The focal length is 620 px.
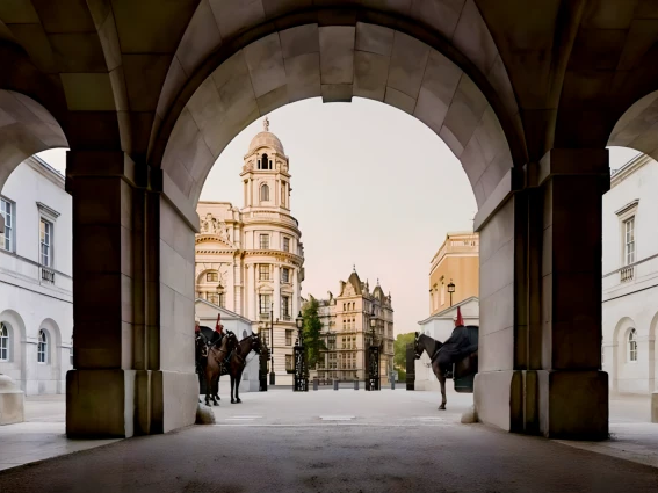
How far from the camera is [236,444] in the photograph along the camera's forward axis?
747 centimetres

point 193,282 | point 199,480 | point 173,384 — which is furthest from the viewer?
point 193,282

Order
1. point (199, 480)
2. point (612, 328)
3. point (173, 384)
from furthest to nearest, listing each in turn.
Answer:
point (612, 328) > point (173, 384) > point (199, 480)

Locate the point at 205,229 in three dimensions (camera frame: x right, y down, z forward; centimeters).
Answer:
(-1495, -212, 7519)

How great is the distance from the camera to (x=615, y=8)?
7444 millimetres

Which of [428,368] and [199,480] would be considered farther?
[428,368]

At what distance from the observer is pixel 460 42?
8.98 metres

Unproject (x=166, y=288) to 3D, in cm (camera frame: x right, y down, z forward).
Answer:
(-242, 62, 921)

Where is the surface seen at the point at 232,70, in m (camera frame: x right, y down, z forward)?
(-1.48, -2.72, 9.51)

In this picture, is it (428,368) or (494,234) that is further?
(428,368)

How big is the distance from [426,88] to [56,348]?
2457 cm

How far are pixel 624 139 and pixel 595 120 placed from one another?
113 inches

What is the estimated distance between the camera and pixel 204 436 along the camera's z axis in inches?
329

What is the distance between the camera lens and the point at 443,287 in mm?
51474

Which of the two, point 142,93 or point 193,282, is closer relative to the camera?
point 142,93

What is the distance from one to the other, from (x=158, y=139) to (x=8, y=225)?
19.2 m

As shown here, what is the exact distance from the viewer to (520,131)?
874 centimetres

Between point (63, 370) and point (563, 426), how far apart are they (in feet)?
86.3

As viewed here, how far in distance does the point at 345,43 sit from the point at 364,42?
1.02 ft

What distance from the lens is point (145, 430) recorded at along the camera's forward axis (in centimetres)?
851

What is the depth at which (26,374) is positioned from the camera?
2557 cm

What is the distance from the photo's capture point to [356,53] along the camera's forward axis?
10001mm

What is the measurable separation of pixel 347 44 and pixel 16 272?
20.8 meters
